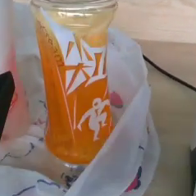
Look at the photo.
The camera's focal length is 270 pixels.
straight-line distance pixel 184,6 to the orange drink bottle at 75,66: 37 cm
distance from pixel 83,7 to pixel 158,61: 31 cm
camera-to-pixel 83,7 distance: 17 cm
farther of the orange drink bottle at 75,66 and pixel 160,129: pixel 160,129
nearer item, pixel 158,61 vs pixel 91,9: pixel 91,9
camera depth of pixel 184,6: 49 cm
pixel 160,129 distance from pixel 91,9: 19 cm
